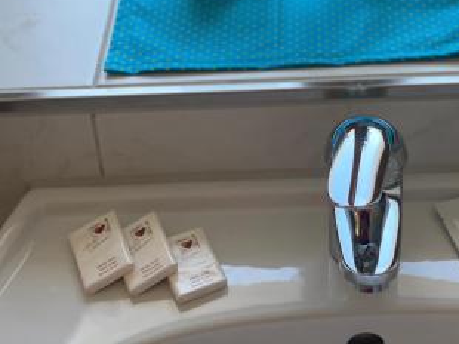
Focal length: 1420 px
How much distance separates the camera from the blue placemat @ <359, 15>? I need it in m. about 1.000 metres
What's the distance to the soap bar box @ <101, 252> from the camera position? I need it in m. about 0.915 metres
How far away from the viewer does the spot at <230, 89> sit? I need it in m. about 0.936 metres
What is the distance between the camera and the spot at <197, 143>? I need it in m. about 0.956 metres
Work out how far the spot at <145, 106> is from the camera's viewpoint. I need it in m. about 0.936 metres
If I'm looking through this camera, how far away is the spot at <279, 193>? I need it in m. about 0.963 metres
